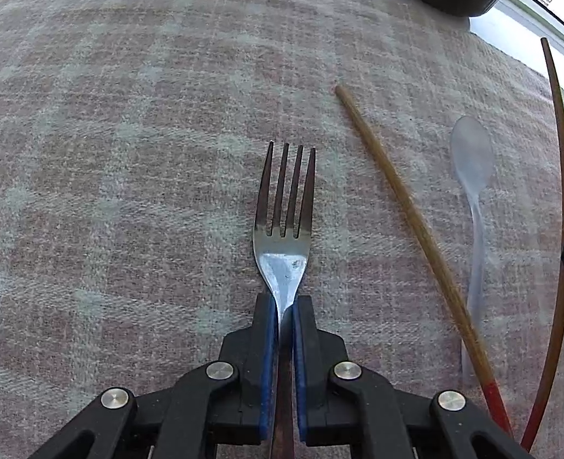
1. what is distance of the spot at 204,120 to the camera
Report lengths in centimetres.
15.0
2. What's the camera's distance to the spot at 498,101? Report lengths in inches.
8.6
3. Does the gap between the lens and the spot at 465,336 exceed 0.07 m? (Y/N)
Y
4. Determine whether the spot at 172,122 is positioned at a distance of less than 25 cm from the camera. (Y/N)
Y
